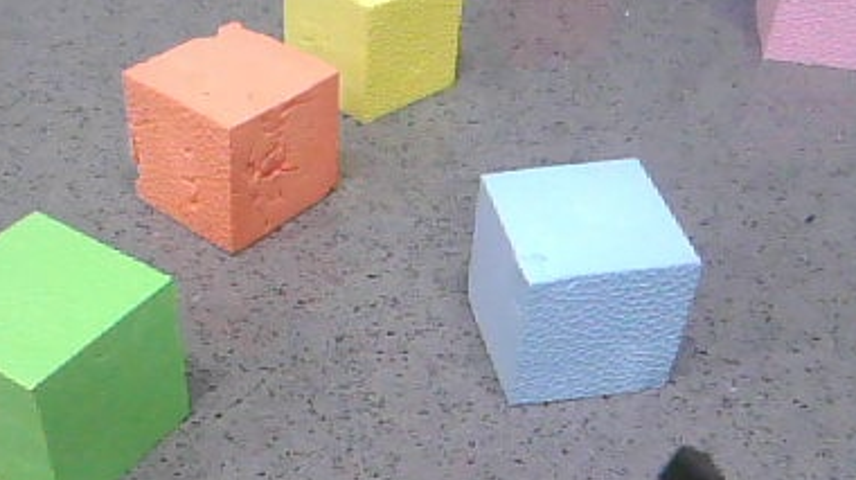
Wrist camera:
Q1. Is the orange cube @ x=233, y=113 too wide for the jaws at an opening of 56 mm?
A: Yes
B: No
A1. A: Yes

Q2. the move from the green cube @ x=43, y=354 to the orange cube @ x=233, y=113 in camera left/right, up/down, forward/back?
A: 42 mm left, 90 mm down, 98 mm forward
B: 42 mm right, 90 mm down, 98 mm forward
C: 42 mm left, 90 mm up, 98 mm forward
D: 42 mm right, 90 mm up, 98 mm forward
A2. D: 42 mm right, 90 mm up, 98 mm forward

